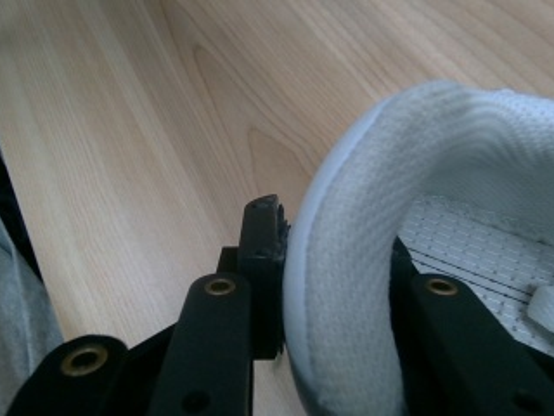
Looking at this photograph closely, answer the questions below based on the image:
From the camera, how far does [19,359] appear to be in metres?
0.178

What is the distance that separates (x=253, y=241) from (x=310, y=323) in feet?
0.086

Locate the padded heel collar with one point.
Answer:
[354, 286]

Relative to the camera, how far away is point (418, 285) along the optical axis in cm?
7.4

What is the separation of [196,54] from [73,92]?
0.076m

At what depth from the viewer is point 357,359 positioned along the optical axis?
0.218 ft

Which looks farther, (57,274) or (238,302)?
(57,274)

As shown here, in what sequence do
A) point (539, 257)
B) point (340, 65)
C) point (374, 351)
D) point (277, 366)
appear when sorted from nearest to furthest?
point (374, 351) < point (539, 257) < point (277, 366) < point (340, 65)

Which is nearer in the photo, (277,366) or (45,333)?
(277,366)

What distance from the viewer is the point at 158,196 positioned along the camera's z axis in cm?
18.0

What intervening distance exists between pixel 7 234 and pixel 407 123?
0.208 meters

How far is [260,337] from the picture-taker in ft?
0.266

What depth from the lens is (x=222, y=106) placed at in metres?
0.181

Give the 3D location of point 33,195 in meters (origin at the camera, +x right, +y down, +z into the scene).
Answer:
(-0.131, -0.007, 0.201)

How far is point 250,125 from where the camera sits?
175mm

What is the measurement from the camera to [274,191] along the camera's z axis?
164mm

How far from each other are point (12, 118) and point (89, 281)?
0.115 meters

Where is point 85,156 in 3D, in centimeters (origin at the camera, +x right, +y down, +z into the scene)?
(-10.0, -2.7, 19.7)
